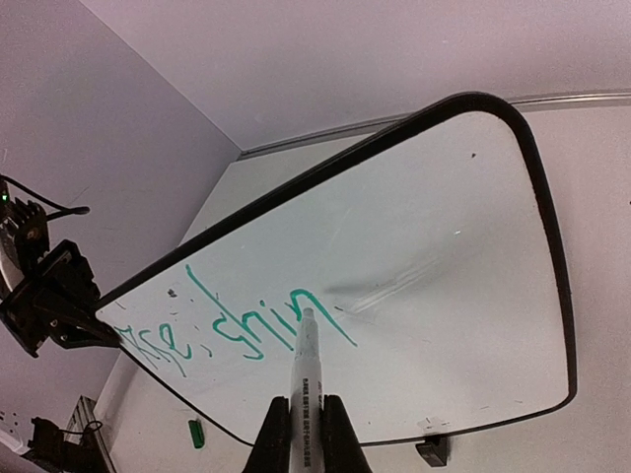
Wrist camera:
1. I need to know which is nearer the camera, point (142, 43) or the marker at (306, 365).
marker at (306, 365)
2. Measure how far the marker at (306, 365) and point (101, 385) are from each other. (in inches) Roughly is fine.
31
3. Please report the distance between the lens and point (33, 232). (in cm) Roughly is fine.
19
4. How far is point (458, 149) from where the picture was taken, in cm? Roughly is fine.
11
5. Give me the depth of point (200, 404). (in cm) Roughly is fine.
26
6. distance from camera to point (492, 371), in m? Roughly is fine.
0.16
